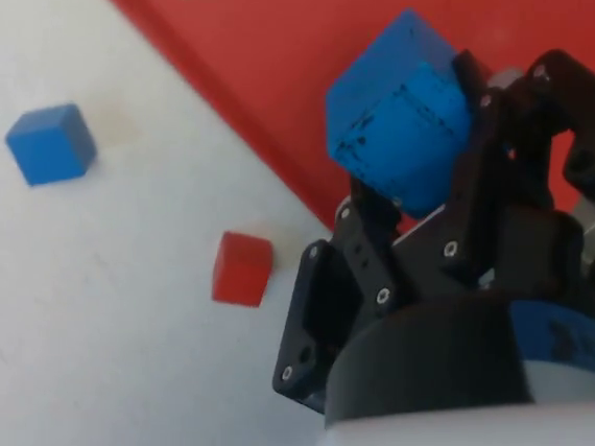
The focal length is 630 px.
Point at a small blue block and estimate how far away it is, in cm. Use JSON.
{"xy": [49, 142], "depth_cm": 30.5}
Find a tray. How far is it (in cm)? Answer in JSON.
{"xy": [258, 23], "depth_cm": 31.4}
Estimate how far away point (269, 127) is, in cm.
34.3
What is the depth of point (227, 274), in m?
0.356
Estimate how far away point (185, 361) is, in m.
0.424
